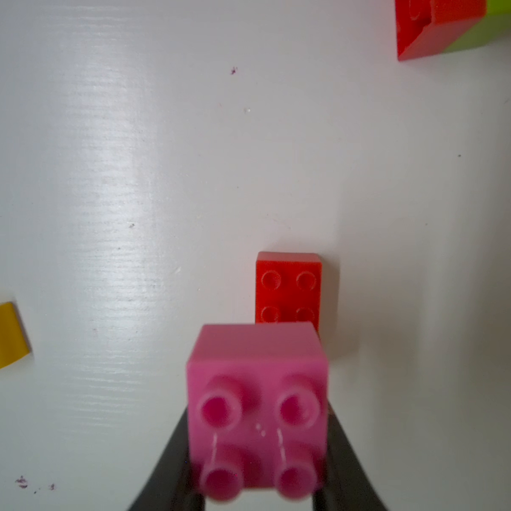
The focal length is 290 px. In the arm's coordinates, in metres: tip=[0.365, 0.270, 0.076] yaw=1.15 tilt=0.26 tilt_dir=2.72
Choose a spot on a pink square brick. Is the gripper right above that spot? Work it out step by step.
Pink square brick: at (255, 368)
Spot straight below the gripper: (255, 415)
Error right in the picture ≈ 0.000 m
Error up in the picture ≈ 0.033 m
Picture right, in the arm's axes = (cos(yaw), sin(yaw)) = (cos(1.15), sin(1.15)) = (0.408, 0.913)
Picture up, in the arm's axes = (-sin(yaw), cos(yaw)) = (-0.913, 0.408)
Move = error right × picture right + error up × picture up = 0.000 × (0.408, 0.913) + 0.033 × (-0.913, 0.408) = (-0.030, 0.013) m
Target = tip + move = (0.365, 0.270) + (-0.030, 0.013) = (0.335, 0.283) m
Distance to move = √((-0.030)² + 0.013²) = 0.033 m
Lined up (within 0.02 m)? 0.033 ≥ 0.02, so no
